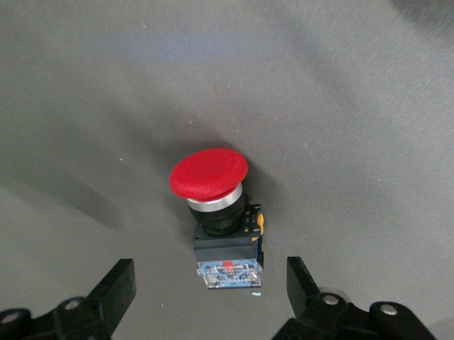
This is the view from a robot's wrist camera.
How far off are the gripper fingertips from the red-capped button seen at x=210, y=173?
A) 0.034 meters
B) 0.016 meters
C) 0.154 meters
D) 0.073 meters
D) 0.073 meters

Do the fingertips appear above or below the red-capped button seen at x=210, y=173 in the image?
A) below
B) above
A) below

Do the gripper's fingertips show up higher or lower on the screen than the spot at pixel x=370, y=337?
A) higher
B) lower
A) higher

